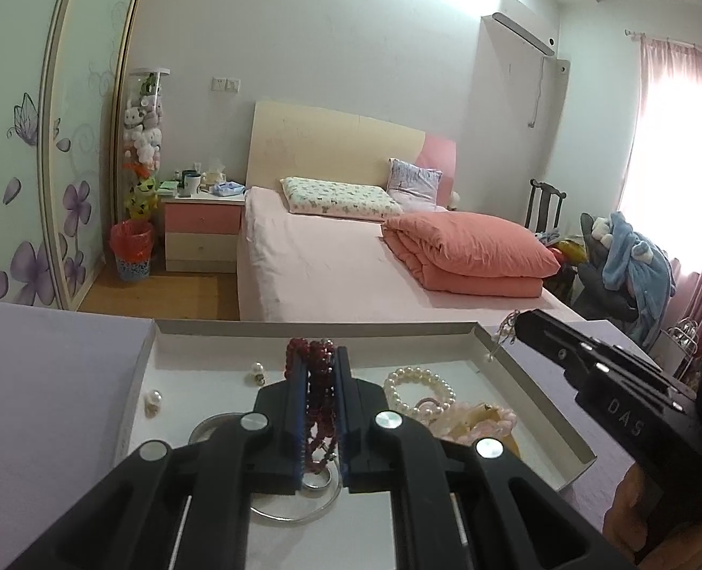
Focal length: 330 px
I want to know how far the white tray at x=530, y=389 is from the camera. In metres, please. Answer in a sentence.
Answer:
From the viewpoint of this photo, the white tray at x=530, y=389 is 0.269 metres away.
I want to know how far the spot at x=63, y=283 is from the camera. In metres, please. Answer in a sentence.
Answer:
From the viewpoint of this photo, the spot at x=63, y=283 is 1.046 metres away.
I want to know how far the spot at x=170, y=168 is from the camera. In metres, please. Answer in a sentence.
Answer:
From the viewpoint of this photo, the spot at x=170, y=168 is 1.745 metres away.
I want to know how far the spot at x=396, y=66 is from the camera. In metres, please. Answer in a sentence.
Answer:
From the viewpoint of this photo, the spot at x=396, y=66 is 1.895 metres away.
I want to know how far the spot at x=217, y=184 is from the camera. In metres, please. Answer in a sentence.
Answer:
From the viewpoint of this photo, the spot at x=217, y=184 is 1.741 metres away.
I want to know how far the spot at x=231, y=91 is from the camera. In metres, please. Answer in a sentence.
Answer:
From the viewpoint of this photo, the spot at x=231, y=91 is 1.659 metres away.
